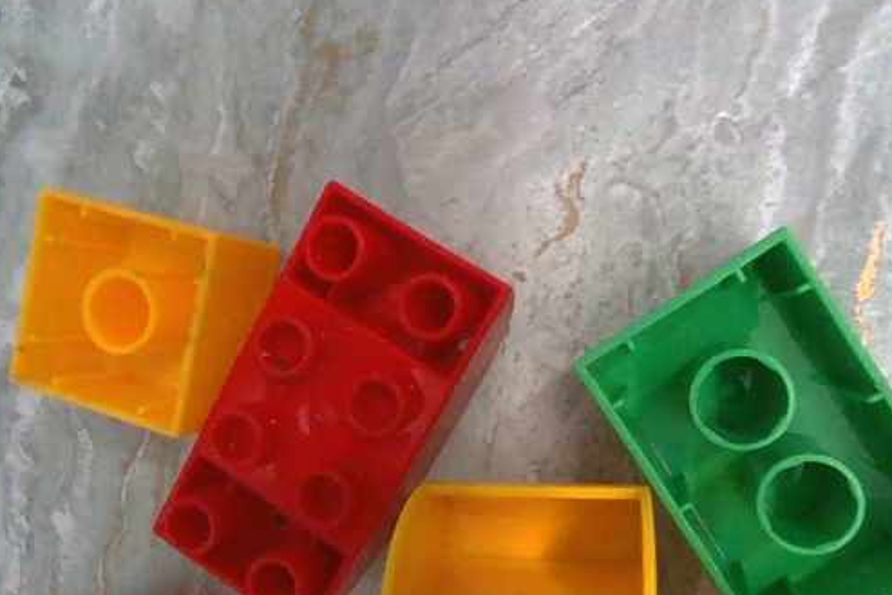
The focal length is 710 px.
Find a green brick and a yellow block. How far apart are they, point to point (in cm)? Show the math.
Green brick: pixel (813, 525), depth ≈ 9.8 cm
Yellow block: pixel (142, 304), depth ≈ 11.4 cm
Difference in the image plane ≈ 10.7 cm
Depth difference = 11.4 - 9.8 = 1.6 cm
Total distance = sqrt(difference in the image plane^2 + depth difference^2) = sqrt(10.7^2 + 1.6^2) = 10.8 cm
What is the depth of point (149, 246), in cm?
11.1
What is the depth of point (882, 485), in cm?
10.6
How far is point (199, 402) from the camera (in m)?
0.110
